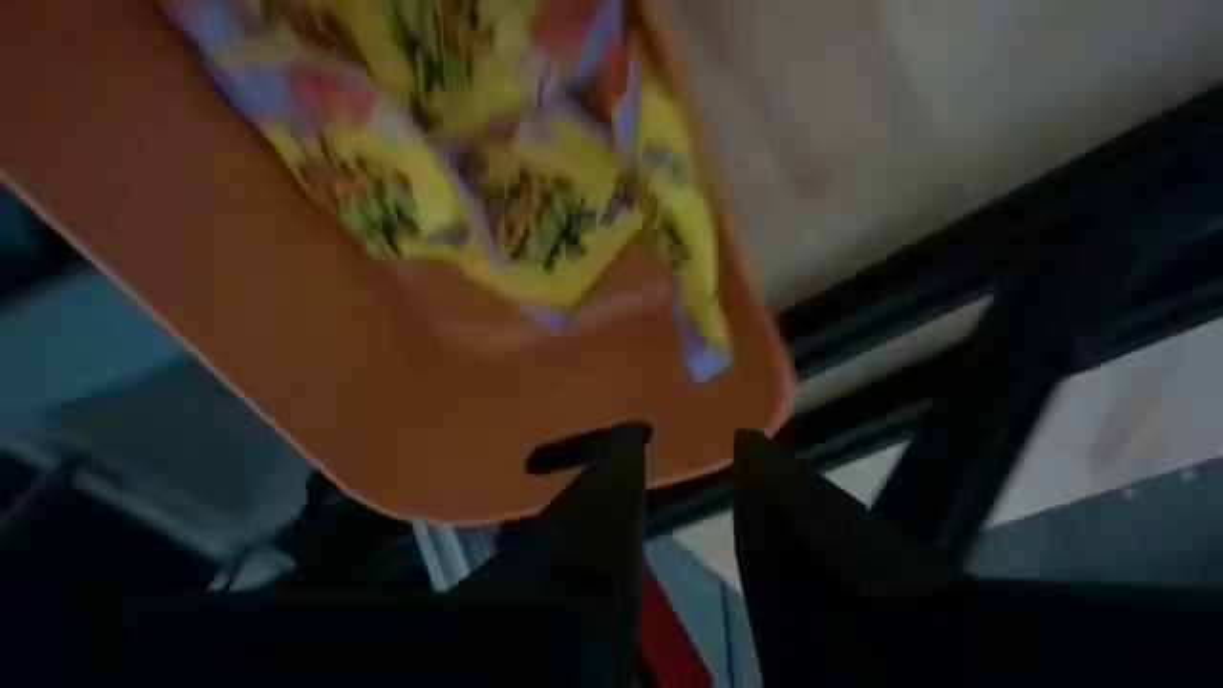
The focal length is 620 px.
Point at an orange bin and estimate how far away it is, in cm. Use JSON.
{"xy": [417, 413], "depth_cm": 21.3}
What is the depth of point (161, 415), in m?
1.48
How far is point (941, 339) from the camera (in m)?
0.23
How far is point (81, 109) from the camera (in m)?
0.14
